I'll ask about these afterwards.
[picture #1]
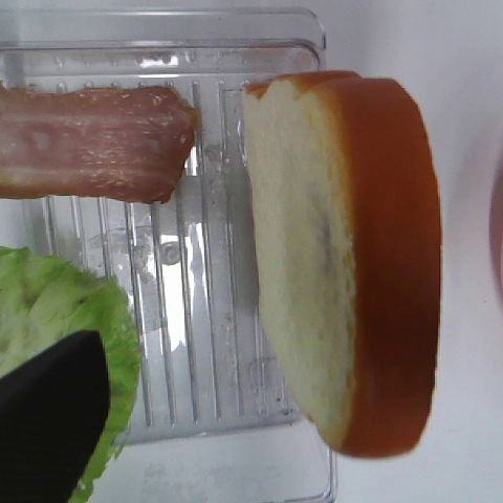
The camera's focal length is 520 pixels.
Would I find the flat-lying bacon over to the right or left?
Left.

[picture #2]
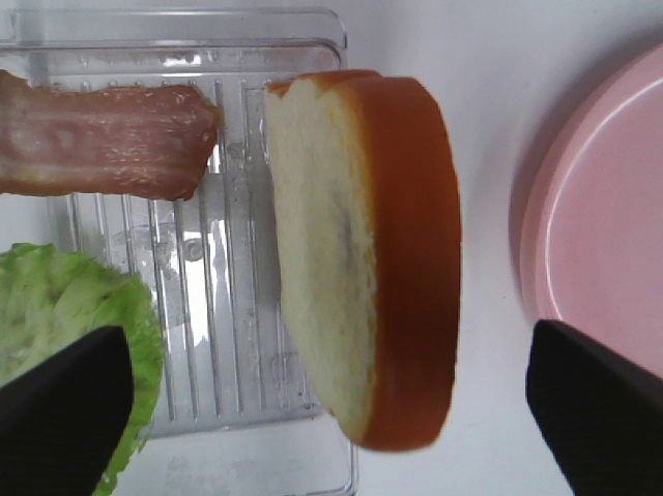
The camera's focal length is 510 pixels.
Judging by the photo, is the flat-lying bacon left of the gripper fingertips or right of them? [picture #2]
Left.

